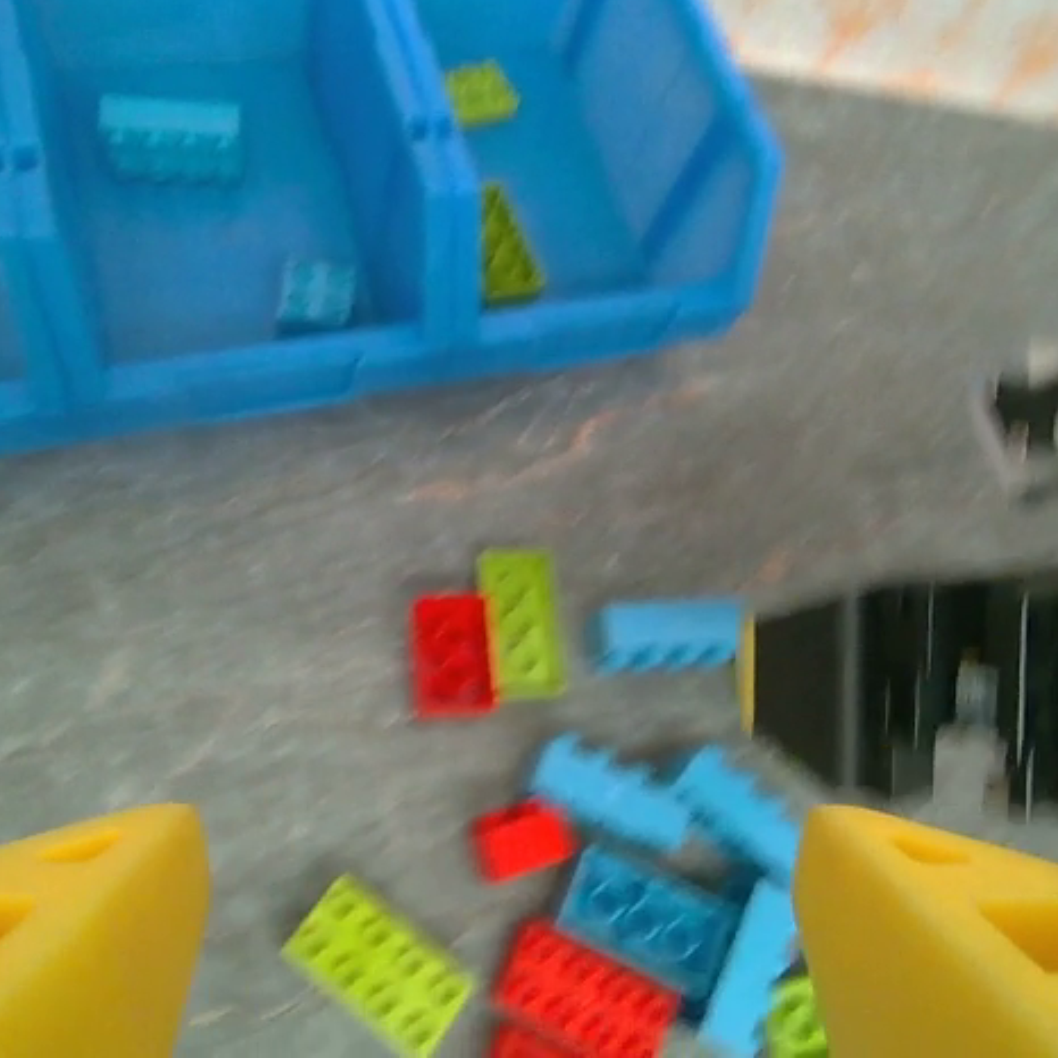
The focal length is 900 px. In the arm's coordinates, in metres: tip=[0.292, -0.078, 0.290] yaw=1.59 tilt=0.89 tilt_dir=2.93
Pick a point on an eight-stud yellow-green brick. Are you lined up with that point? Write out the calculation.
Eight-stud yellow-green brick: at (359, 954)
Where the gripper would land if it went straight down: (320, 882)
Offset right in the picture ~ 0.015 m
Offset up in the picture ~ -0.024 m
Picture right, in the arm's axes = (cos(yaw), sin(yaw)) = (cos(1.59), sin(1.59)) = (-0.019, 1.000)
Picture up, in the arm's axes = (-sin(yaw), cos(yaw)) = (-1.000, -0.019)
Move = offset right * picture right + offset up * picture up = 0.015 * (-0.019, 1.000) + (-0.024) * (-1.000, -0.019) = (0.024, 0.015) m
Target = tip + move = (0.292, -0.078) + (0.024, 0.015) = (0.316, -0.063) m
Length of the move = sqrt(0.024**2 + 0.015**2) = 0.028 m
Lined up (within 0.02 m)? 0.028 >= 0.02, so no
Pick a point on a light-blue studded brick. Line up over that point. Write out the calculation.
Light-blue studded brick: at (614, 798)
Where the gripper would land if it went straight down: (320, 882)
Offset right in the picture ~ 0.110 m
Offset up in the picture ~ 0.030 m
Picture right, in the arm's axes = (cos(yaw), sin(yaw)) = (cos(1.59), sin(1.59)) = (-0.019, 1.000)
Picture up, in the arm's axes = (-sin(yaw), cos(yaw)) = (-1.000, -0.019)
Move = offset right * picture right + offset up * picture up = 0.110 * (-0.019, 1.000) + 0.030 * (-1.000, -0.019) = (-0.032, 0.109) m
Target = tip + move = (0.292, -0.078) + (-0.032, 0.109) = (0.260, 0.031) m
Length of the move = sqrt((-0.032)**2 + 0.109**2) = 0.114 m
Lined up already (within 0.02 m)? 0.114 >= 0.02, so no
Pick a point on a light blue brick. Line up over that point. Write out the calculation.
Light blue brick: at (632, 911)
Where the gripper would land if it went straight down: (320, 882)
Offset right in the picture ~ 0.118 m
Offset up in the picture ~ -0.011 m
Picture right, in the arm's axes = (cos(yaw), sin(yaw)) = (cos(1.59), sin(1.59)) = (-0.019, 1.000)
Picture up, in the arm's axes = (-sin(yaw), cos(yaw)) = (-1.000, -0.019)
Move = offset right * picture right + offset up * picture up = 0.118 * (-0.019, 1.000) + (-0.011) * (-1.000, -0.019) = (0.009, 0.118) m
Target = tip + move = (0.292, -0.078) + (0.009, 0.118) = (0.301, 0.040) m
Length of the move = sqrt(0.009**2 + 0.118**2) = 0.118 m
Lined up already (within 0.02 m)? 0.118 >= 0.02, so no
